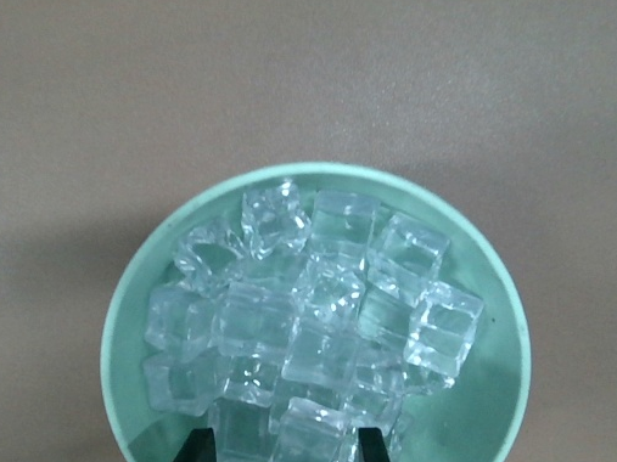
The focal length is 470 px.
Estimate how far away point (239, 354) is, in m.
0.17
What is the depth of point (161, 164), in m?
0.19
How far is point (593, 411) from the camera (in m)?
0.21
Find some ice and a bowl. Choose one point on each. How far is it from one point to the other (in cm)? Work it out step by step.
Ice: pixel (312, 429), depth ~ 16.8 cm
Bowl: pixel (466, 424), depth ~ 16.8 cm
Offset across the image ~ 5.5 cm
Depth offset = 16.8 - 16.8 = 0.0 cm
Straight-line distance = sqrt(offset across the image**2 + depth offset**2) = sqrt(5.5**2 + 0.0**2) = 5.5 cm
